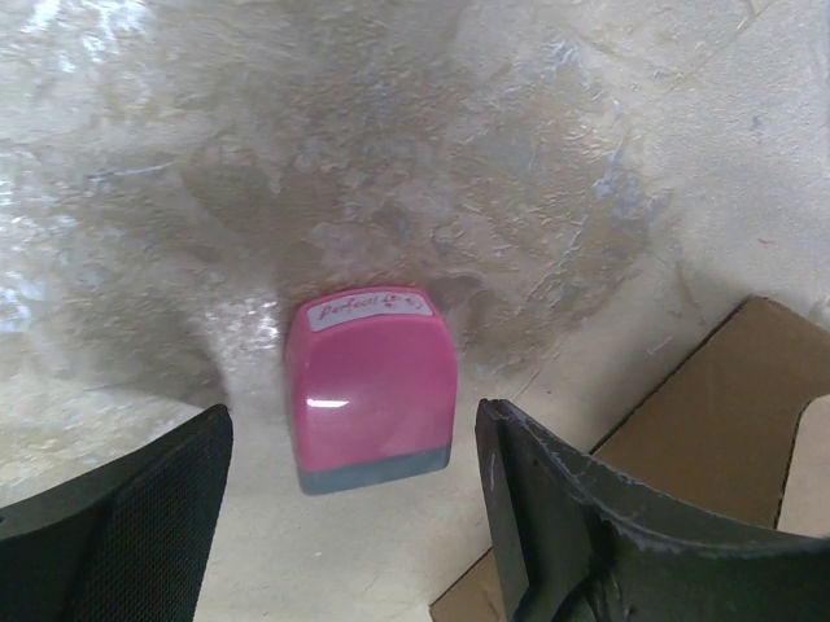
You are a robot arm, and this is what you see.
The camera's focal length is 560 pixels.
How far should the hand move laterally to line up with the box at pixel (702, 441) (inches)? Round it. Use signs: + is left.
-4
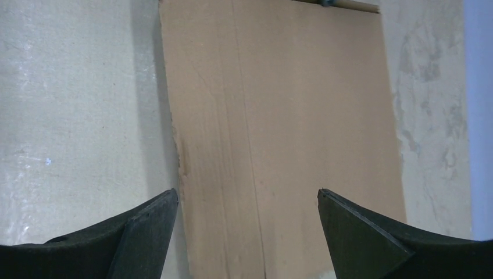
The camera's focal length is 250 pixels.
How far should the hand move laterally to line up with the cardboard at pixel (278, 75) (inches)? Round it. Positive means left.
-1
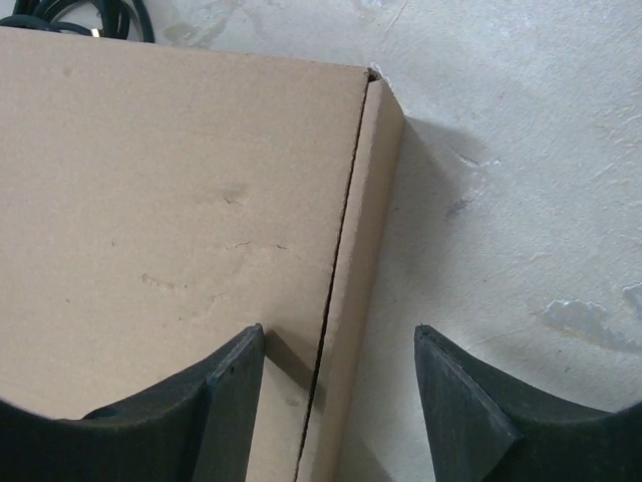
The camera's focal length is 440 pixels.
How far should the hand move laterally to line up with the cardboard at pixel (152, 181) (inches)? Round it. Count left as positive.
3
